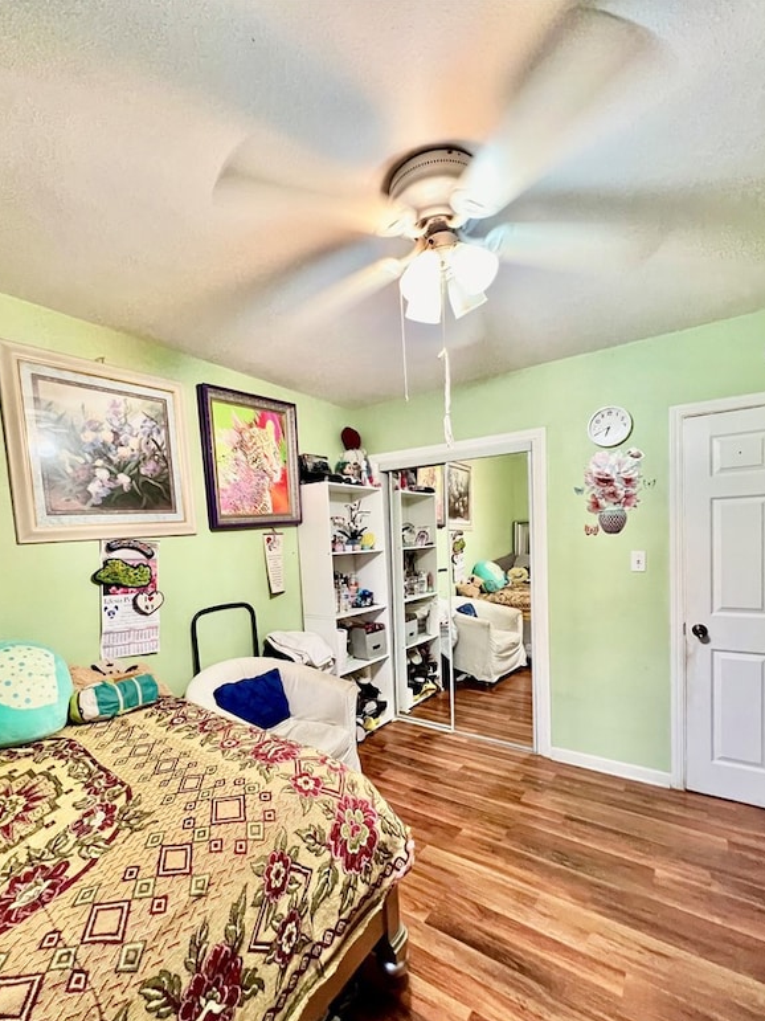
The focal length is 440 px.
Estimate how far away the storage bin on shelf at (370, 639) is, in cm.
323.2
